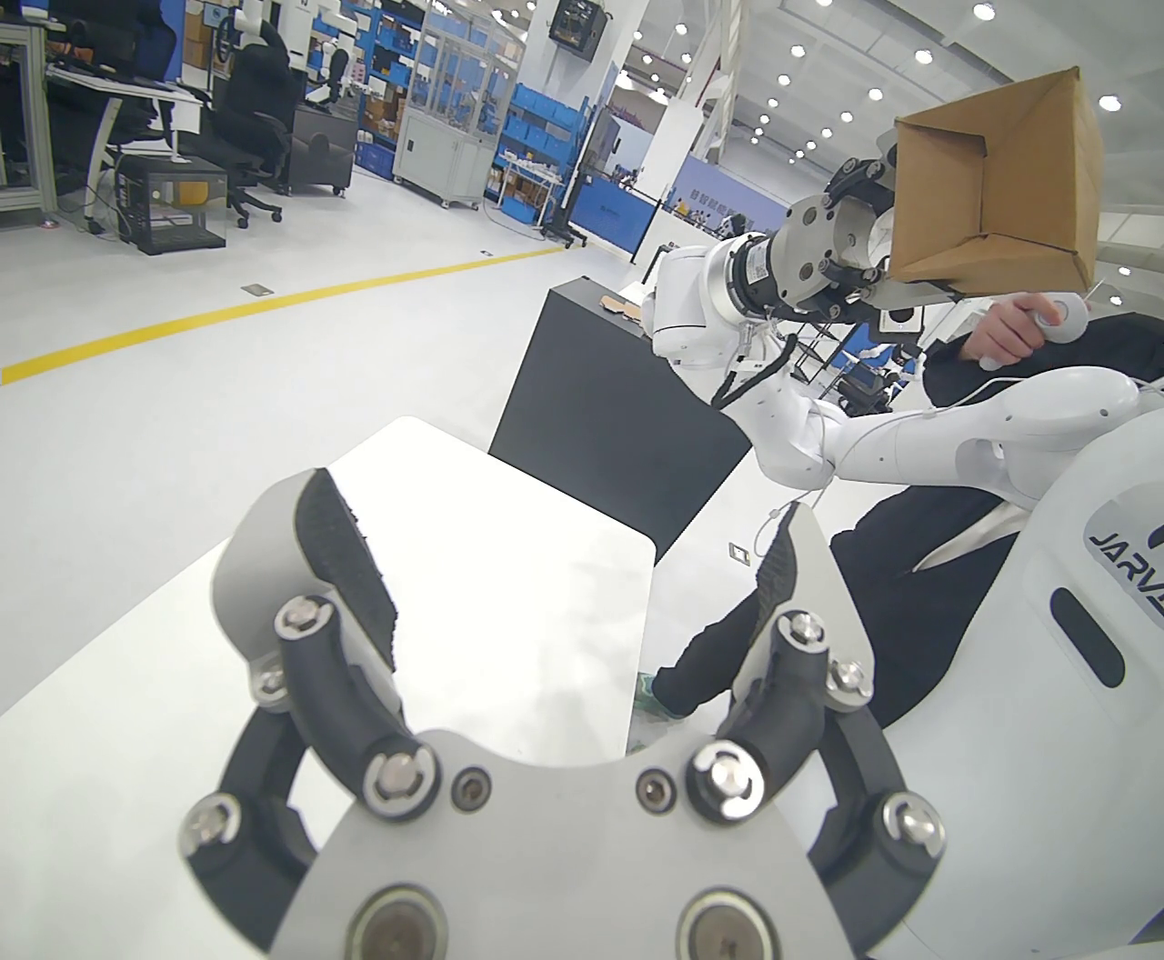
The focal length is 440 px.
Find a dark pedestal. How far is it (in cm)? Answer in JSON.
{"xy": [600, 421], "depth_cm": 133.4}
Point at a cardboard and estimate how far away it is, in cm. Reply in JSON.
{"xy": [1000, 175], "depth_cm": 17.5}
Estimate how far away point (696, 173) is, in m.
6.179
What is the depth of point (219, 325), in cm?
190.5
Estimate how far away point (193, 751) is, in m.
0.387
